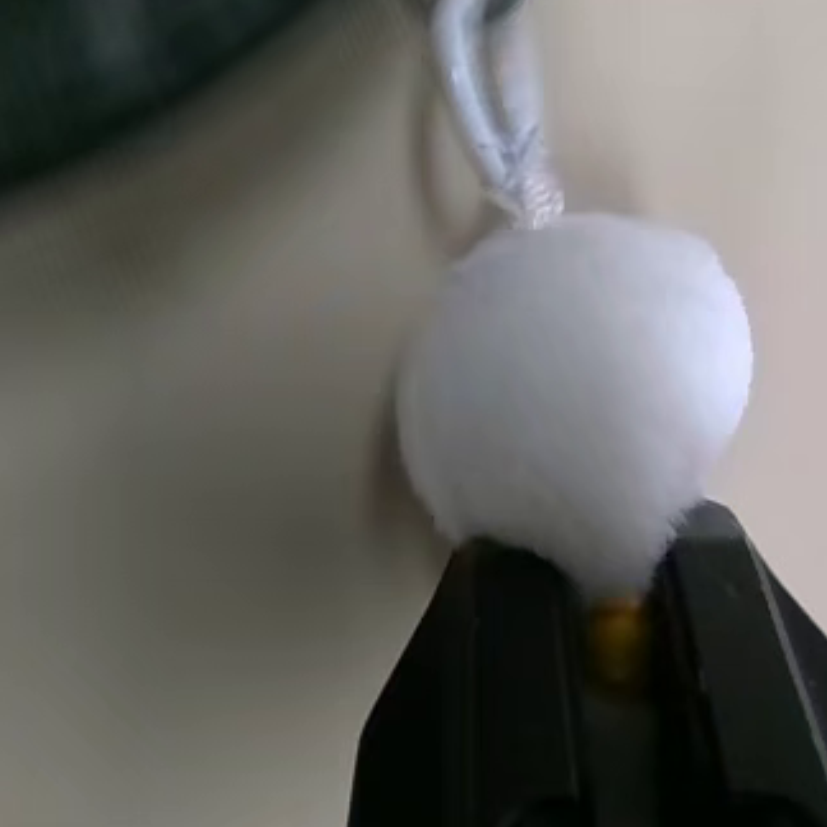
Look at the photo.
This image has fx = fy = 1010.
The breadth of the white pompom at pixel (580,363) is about 2.7 centimeters.
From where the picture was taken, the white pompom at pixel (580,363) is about 7.7 centimeters away.
